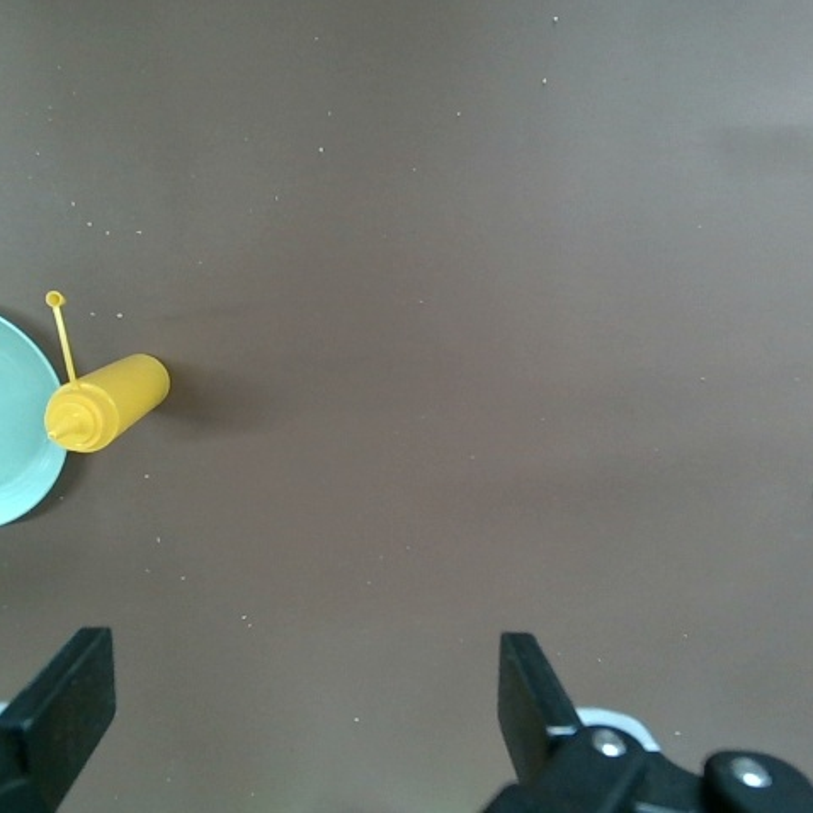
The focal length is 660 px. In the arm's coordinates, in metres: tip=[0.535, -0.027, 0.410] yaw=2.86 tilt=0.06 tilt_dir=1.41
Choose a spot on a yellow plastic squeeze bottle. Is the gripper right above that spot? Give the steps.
Yellow plastic squeeze bottle: pixel (92, 409)
Spot straight below the gripper: (335, 394)
Error right in the image ≈ -0.152 m
Error up in the image ≈ 0.015 m, ignoring height (the point only appears below the landing spot because of the viewpoint)
Image right, in the arm's axes = (cos(yaw), sin(yaw)) = (cos(2.86), sin(2.86)) = (-0.961, 0.278)
Image up, in the arm's axes = (-sin(yaw), cos(yaw)) = (-0.278, -0.961)
Move = error right * image right + error up * image up = -0.152 * (-0.961, 0.278) + 0.015 * (-0.278, -0.961) = (0.142, -0.057) m
New position = tip + move = (0.535, -0.027) + (0.142, -0.057) = (0.677, -0.084) m
Length of the move = sqrt(0.142^2 + (-0.057)^2) = 0.153 m
Lined up (within 0.02 m)? 0.153 >= 0.02, so no
